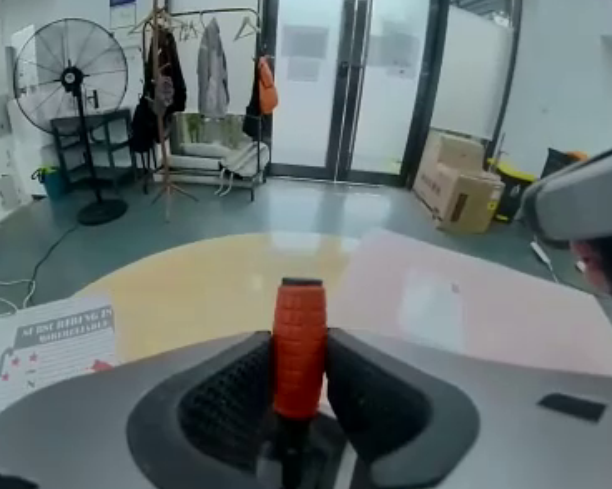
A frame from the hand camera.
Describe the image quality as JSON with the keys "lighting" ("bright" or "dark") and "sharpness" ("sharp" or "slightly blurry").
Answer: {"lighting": "bright", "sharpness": "slightly blurry"}
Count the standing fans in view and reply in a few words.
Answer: One standing fan.
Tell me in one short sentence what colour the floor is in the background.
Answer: The floor is grey-green.
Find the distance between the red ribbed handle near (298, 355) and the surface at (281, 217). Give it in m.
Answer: From the red ribbed handle near (298, 355) to the surface at (281, 217) it is 1.82 m.
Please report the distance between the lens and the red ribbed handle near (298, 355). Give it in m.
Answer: The red ribbed handle near (298, 355) sits 0.08 m from the camera.
